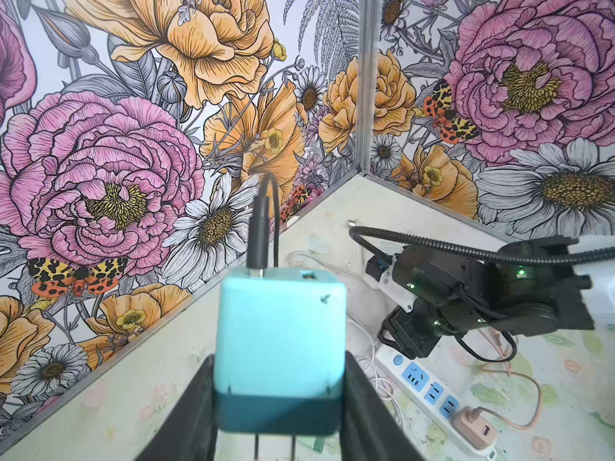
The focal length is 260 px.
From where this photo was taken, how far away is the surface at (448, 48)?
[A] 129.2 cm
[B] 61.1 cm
[B]
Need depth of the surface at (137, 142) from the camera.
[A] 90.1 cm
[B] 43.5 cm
[B]
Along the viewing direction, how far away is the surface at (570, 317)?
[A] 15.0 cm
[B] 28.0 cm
[B]
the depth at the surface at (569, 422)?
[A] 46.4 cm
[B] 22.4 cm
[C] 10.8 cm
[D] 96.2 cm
[A]
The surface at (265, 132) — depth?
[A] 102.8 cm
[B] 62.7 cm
[B]
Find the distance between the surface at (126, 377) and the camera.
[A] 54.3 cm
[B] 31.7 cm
[A]
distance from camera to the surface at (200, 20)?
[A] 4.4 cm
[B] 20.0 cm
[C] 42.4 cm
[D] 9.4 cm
[C]
